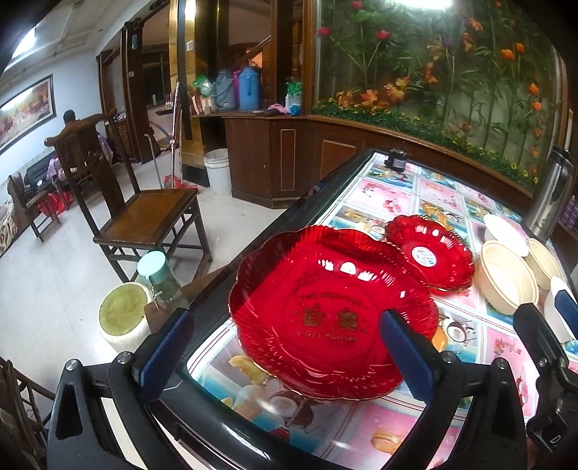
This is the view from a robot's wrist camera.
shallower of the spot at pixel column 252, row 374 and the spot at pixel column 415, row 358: spot at pixel column 415, row 358
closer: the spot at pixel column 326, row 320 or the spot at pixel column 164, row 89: spot at pixel column 326, row 320
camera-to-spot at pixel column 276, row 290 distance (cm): 25.2
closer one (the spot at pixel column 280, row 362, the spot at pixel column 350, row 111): spot at pixel column 280, row 362
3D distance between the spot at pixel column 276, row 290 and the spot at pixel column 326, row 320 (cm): 6.6
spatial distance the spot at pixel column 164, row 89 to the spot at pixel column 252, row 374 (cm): 535.4
